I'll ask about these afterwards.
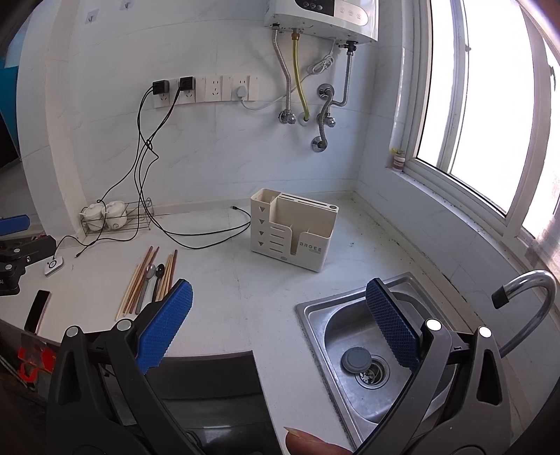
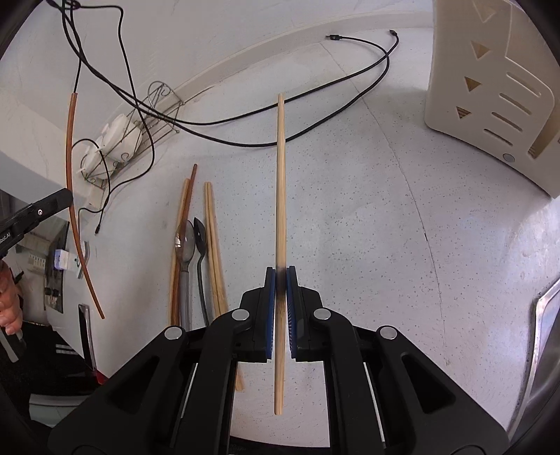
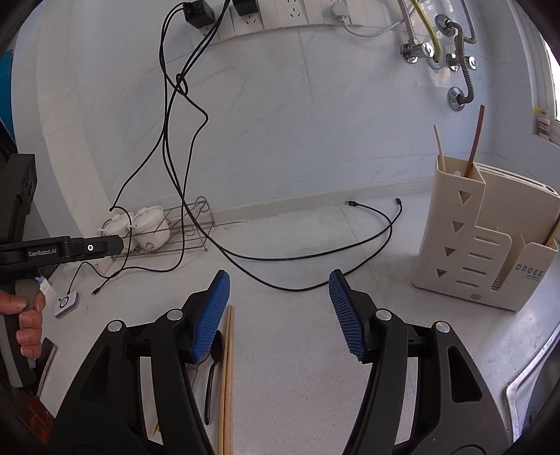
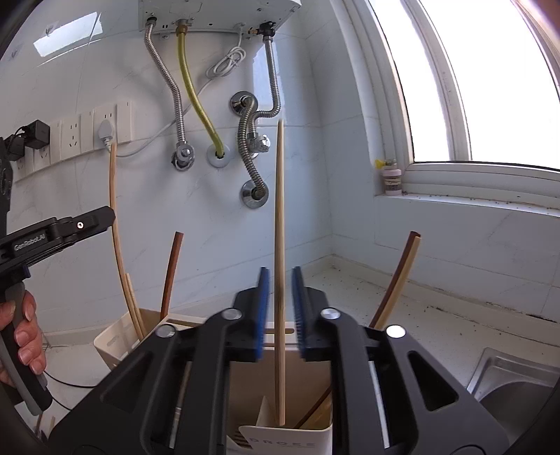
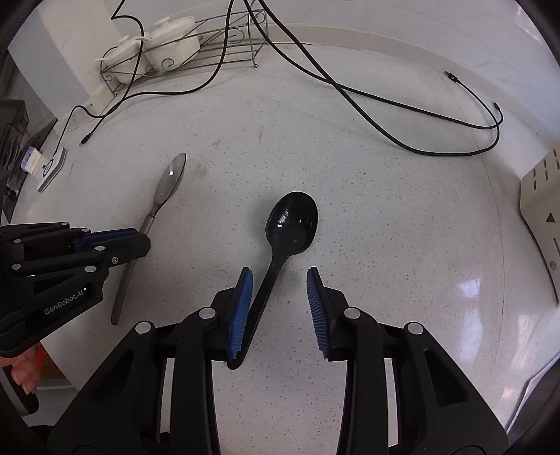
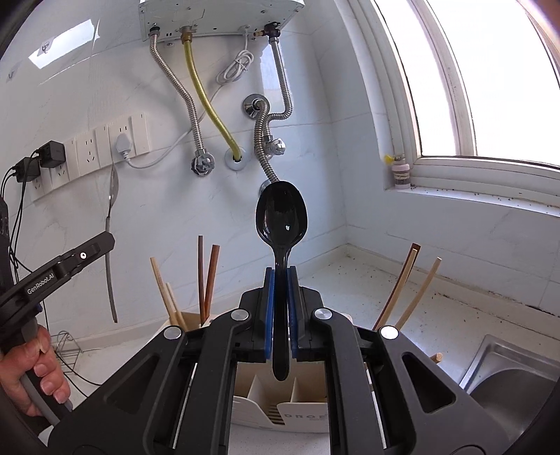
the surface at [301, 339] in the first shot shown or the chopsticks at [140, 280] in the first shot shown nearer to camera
the surface at [301, 339] in the first shot shown
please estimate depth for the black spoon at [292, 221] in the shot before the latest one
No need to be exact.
~13 cm
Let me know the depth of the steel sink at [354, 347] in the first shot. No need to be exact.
~51 cm
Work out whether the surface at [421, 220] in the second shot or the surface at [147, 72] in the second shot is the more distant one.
the surface at [147, 72] in the second shot
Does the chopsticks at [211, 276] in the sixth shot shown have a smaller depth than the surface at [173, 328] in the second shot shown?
no
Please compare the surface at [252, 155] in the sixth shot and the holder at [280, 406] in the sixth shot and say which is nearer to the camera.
the holder at [280, 406] in the sixth shot
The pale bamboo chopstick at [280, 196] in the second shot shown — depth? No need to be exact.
~14 cm
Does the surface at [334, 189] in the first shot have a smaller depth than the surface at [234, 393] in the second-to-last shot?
no
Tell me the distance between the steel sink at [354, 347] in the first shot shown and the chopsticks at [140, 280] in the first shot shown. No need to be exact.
~62 cm
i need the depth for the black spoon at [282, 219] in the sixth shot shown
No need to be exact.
~13 cm
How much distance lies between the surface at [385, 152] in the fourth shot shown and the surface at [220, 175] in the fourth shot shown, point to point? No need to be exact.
~39 cm
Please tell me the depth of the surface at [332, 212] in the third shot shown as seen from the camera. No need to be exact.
~46 cm
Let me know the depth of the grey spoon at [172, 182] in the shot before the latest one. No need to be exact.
~18 cm
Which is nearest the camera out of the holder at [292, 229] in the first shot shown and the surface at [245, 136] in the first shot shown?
the holder at [292, 229] in the first shot shown
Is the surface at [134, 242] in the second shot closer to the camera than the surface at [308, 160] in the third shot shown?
yes
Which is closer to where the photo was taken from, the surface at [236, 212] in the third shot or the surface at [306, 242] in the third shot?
the surface at [306, 242] in the third shot
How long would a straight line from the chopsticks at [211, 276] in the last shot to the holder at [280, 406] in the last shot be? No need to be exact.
~16 cm
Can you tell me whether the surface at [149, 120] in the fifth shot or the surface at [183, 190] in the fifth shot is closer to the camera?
the surface at [183, 190] in the fifth shot
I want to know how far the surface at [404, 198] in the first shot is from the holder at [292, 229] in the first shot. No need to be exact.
~42 cm
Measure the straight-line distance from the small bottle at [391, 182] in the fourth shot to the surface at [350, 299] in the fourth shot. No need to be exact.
~28 cm
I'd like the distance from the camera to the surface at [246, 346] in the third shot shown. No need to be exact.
~24 cm
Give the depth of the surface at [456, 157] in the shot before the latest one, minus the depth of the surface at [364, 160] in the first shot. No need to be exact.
-69 cm
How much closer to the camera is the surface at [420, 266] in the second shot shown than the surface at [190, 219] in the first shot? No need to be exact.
59 cm
